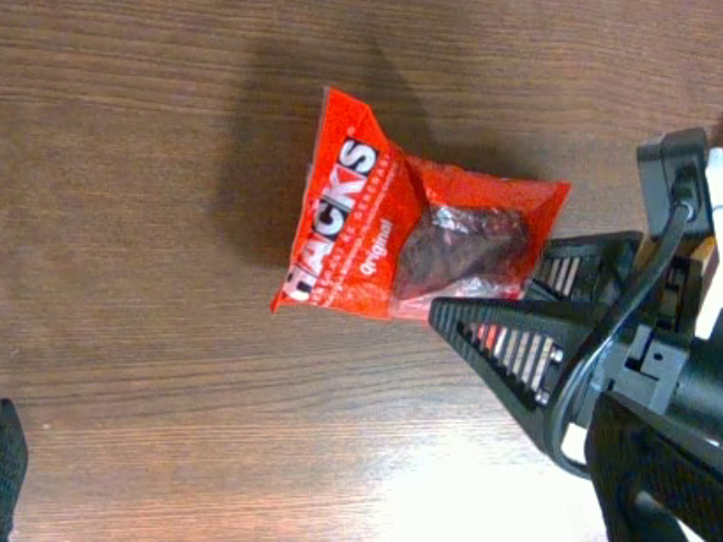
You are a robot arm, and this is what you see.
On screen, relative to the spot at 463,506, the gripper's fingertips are higher.
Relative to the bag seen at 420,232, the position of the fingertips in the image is lower.
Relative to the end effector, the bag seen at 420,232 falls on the right.
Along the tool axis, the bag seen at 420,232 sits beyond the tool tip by 7.9 in.
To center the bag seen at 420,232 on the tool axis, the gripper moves 2.3 in right and 2.5 in down.
